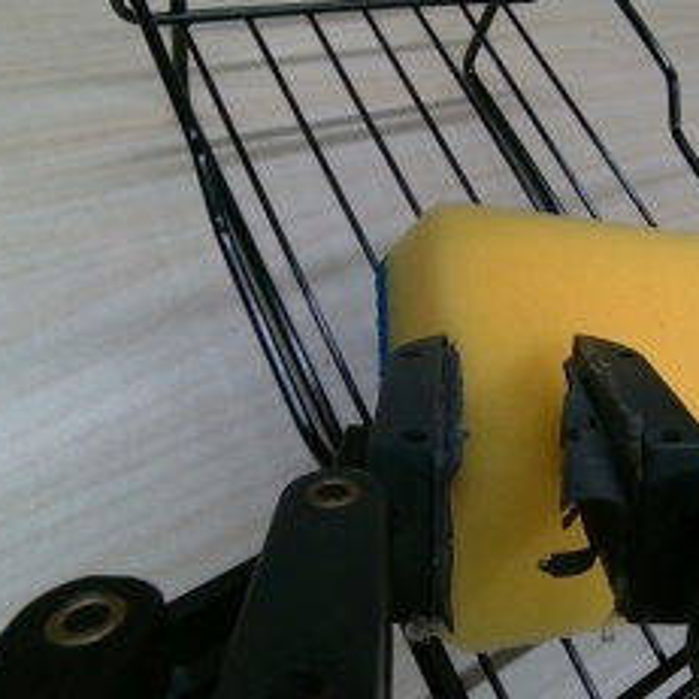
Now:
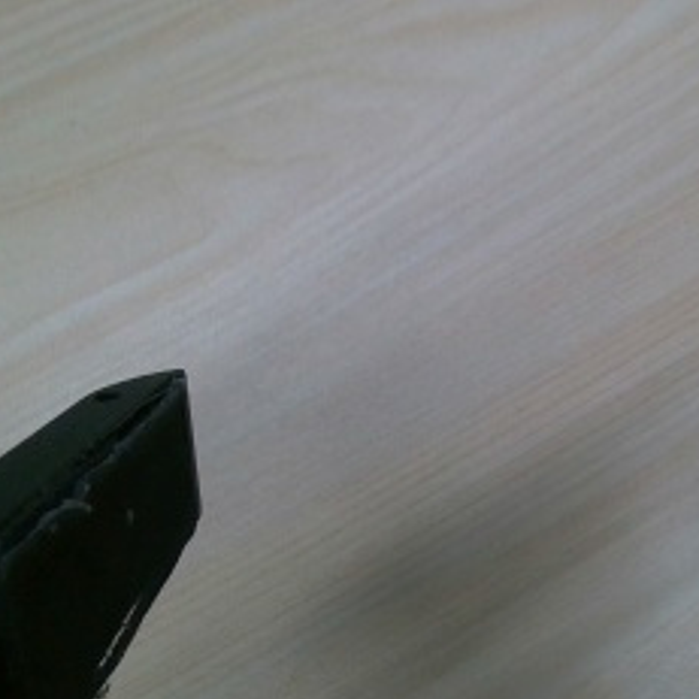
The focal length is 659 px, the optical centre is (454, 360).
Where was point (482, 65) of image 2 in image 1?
out of view
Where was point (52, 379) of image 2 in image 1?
out of view
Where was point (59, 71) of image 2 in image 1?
out of view
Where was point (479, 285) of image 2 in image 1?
out of view
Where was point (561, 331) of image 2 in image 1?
out of view
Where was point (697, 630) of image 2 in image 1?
out of view
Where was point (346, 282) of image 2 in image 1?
out of view
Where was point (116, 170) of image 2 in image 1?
out of view
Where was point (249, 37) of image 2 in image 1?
out of view
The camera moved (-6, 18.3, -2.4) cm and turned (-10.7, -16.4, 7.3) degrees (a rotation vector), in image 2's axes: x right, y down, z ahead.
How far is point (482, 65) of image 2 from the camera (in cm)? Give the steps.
Match in image 1: out of view, so can't triangulate
Depth by eye ~ 16.7 cm
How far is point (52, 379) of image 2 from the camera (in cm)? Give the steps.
Match in image 1: out of view, so can't triangulate
Depth by eye ~ 14.6 cm
